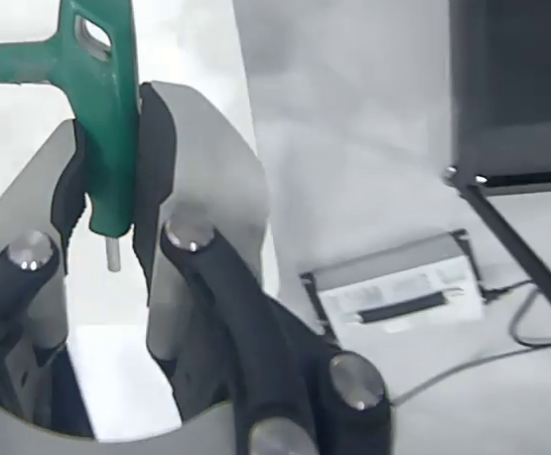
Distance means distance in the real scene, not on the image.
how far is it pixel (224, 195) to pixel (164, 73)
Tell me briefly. About 151 millimetres, straight-line.
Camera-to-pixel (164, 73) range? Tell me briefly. Depth: 223 millimetres.
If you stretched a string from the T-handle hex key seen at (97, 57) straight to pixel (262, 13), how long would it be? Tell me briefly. About 725 millimetres apart.
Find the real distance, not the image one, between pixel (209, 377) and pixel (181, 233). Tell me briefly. Around 24 millimetres.
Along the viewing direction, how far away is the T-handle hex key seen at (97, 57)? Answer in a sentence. It's about 98 millimetres away.
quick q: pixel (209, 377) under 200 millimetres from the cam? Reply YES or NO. YES
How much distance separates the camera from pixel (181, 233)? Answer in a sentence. The depth is 86 millimetres.
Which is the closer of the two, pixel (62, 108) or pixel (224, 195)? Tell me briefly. Going with pixel (224, 195).
